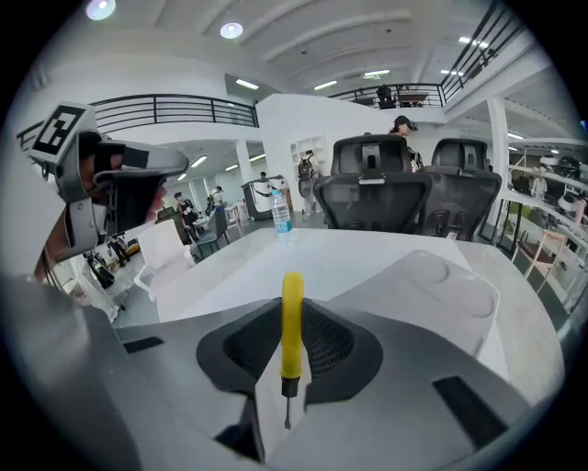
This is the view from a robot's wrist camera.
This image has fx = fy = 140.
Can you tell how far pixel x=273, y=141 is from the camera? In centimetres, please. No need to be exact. 354 centimetres
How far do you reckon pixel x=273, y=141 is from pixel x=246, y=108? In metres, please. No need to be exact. 1.52 metres
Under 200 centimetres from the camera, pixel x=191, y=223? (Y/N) N
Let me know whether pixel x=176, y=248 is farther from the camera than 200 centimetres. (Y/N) N
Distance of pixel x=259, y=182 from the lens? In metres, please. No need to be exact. 3.23 metres
